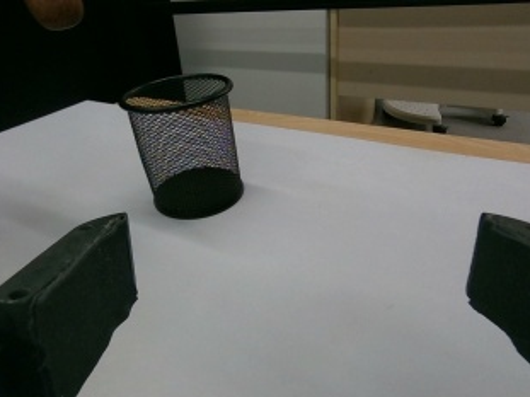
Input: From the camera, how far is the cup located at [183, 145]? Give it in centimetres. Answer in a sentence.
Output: From where the picture was taken, the cup located at [183, 145] is about 28.2 centimetres away.
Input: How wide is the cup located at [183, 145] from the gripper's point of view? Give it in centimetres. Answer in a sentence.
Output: The cup located at [183, 145] has a width of 7.6 centimetres.
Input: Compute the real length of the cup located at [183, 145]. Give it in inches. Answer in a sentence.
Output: Judging from the image, the cup located at [183, 145] is about 5.0 inches long.
